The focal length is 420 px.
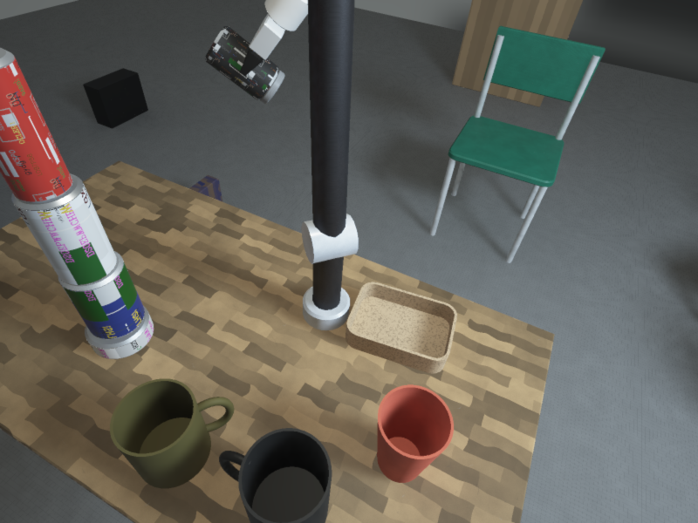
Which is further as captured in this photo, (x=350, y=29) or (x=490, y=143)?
(x=490, y=143)

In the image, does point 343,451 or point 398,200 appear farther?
point 398,200

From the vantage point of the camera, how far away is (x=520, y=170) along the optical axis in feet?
5.636

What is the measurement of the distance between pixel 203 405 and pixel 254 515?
0.139 m

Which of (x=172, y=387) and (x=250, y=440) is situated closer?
(x=172, y=387)

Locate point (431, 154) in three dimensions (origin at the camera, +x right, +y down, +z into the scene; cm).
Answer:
(51.3, -66.5, 264.2)

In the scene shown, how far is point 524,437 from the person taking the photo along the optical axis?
0.566m

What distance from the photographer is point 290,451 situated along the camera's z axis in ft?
1.577

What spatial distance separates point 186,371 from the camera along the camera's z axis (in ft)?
1.967

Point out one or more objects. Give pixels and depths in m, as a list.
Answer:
- can [108, 303]: 0.540 m
- cup [411, 431]: 0.537 m
- jar [232, 62]: 0.828 m
- mug [160, 425]: 0.540 m

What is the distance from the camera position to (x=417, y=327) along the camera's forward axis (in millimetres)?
678

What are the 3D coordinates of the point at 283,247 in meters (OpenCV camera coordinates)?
(-0.121, -0.025, 0.789)

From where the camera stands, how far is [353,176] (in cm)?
241.7

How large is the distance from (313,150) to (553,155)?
5.445 ft

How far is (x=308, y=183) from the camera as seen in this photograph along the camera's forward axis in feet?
7.675

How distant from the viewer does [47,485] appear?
1218 millimetres

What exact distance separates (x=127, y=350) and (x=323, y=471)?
1.082ft

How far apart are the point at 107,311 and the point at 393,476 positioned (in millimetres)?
412
